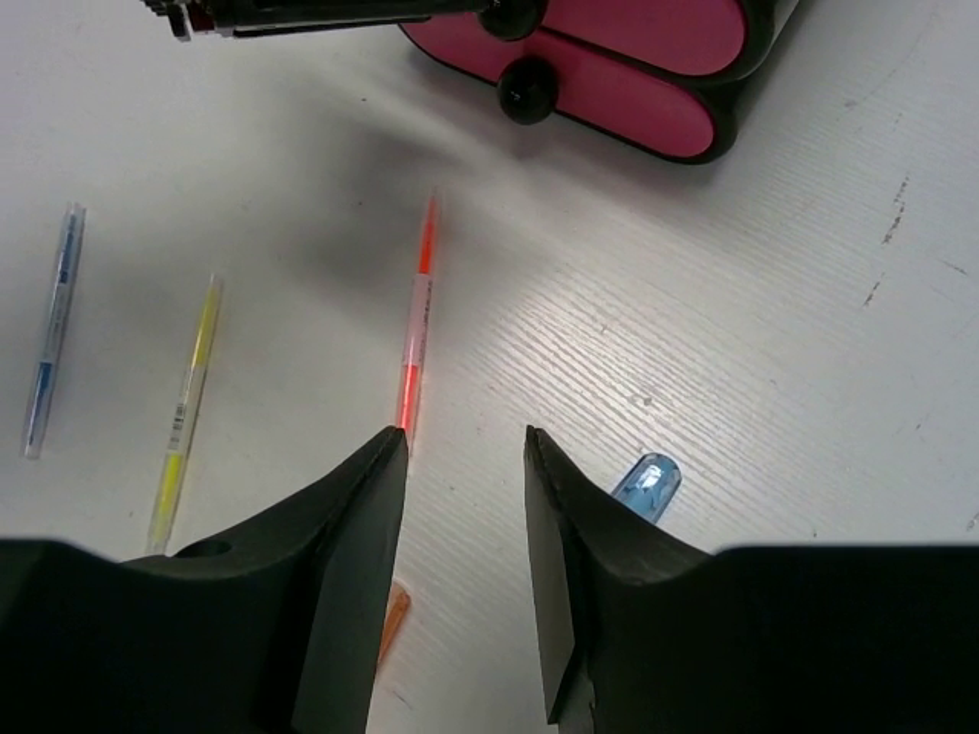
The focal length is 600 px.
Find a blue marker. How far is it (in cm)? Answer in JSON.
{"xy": [650, 482], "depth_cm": 26.4}
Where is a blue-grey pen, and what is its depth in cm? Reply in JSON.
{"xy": [69, 248], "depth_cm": 36.1}
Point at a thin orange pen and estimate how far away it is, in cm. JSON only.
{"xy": [413, 363], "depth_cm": 30.2}
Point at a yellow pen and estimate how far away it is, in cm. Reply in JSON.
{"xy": [181, 435], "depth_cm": 31.4}
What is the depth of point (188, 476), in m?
0.32
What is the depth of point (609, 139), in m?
0.32
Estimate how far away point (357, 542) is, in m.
0.10
